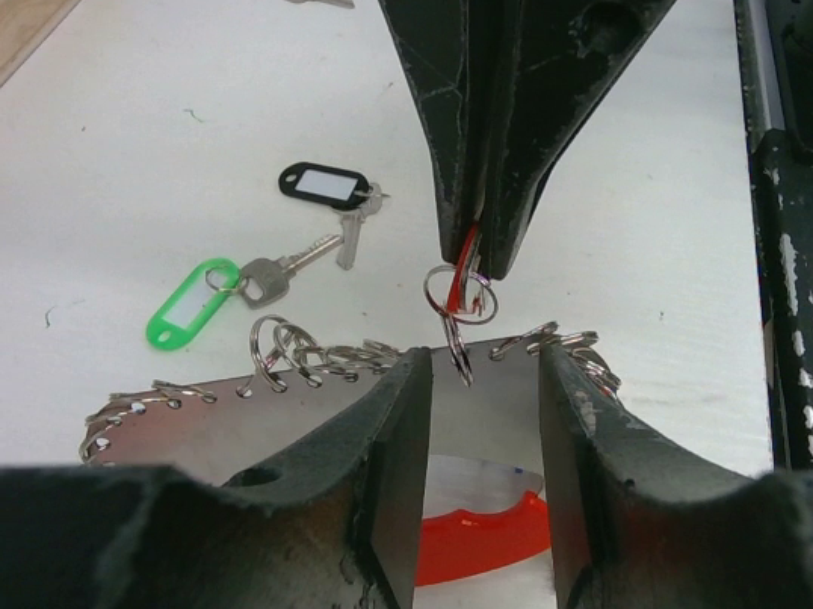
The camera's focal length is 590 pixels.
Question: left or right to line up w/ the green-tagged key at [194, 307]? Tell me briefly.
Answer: Should be left.

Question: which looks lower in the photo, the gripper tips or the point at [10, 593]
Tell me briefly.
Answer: In the photo, the point at [10, 593] appears lower than the gripper tips.

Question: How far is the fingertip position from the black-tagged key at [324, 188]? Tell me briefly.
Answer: approx 17.9 cm

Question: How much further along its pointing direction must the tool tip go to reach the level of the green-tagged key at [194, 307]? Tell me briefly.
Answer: I'd say 7.5 cm.

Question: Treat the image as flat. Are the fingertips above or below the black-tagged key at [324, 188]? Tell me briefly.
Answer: The fingertips appear below the black-tagged key at [324, 188] in the image.

